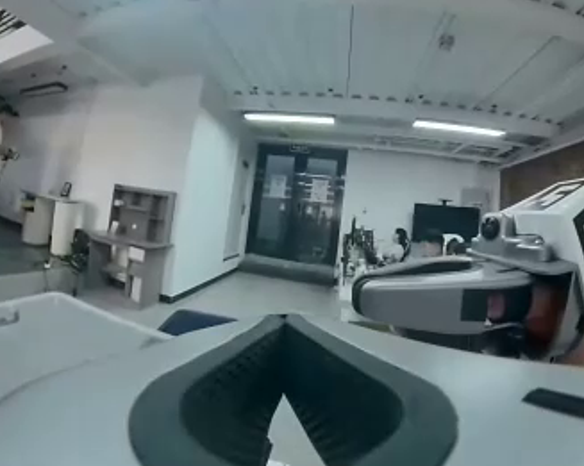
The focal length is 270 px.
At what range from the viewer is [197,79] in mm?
2772

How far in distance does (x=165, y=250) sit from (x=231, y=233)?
1706 mm

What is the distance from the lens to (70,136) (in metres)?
3.08

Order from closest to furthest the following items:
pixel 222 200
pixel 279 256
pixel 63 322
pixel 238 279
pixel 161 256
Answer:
pixel 63 322 → pixel 161 256 → pixel 222 200 → pixel 238 279 → pixel 279 256

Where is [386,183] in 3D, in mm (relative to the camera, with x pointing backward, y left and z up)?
(-4712, -1733, 875)

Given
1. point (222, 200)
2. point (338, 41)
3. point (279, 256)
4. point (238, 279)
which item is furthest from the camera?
point (279, 256)

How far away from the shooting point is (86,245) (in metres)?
2.83

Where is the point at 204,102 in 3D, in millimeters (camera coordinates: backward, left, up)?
(-2910, 1073, 1569)

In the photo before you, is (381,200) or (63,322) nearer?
(63,322)

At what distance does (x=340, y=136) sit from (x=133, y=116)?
132.47 inches

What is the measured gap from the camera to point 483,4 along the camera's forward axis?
1.19 metres

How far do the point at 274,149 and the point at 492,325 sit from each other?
17.000 ft

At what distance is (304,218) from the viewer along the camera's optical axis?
5.05m

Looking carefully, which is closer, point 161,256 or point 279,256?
point 161,256

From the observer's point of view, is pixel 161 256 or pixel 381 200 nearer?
pixel 161 256

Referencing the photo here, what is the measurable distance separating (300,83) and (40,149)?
4.26 meters

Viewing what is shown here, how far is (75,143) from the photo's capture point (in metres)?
3.08

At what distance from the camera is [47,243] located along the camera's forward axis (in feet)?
9.66

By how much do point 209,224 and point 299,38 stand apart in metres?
2.65

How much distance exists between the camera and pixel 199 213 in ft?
10.99

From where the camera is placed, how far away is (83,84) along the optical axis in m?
3.00

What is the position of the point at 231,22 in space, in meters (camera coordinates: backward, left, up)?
(-1.872, 0.531, 1.840)

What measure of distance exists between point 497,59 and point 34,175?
250.37 inches
